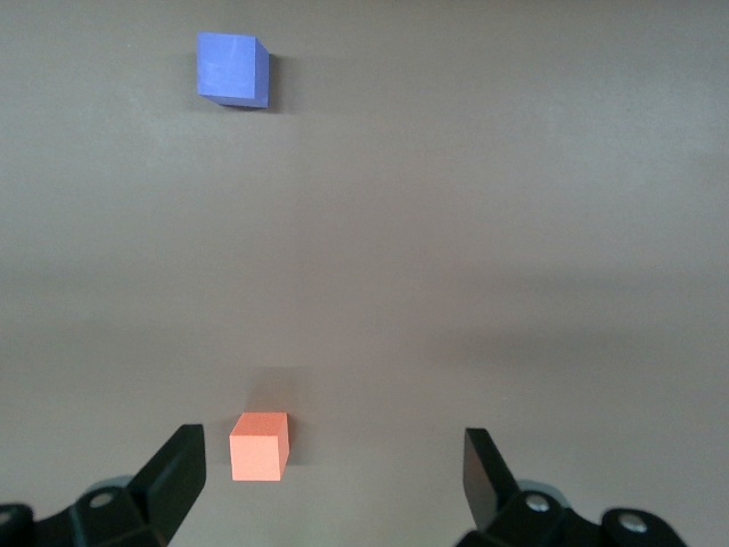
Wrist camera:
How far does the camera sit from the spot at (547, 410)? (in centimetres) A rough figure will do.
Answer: Maybe 59 centimetres.
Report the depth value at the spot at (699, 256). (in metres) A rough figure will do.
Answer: 0.55 metres or so.
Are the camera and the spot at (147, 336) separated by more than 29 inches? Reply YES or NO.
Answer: NO
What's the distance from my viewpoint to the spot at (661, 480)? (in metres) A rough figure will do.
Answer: 0.61 metres from the camera.
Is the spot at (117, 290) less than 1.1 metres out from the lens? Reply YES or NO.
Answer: YES
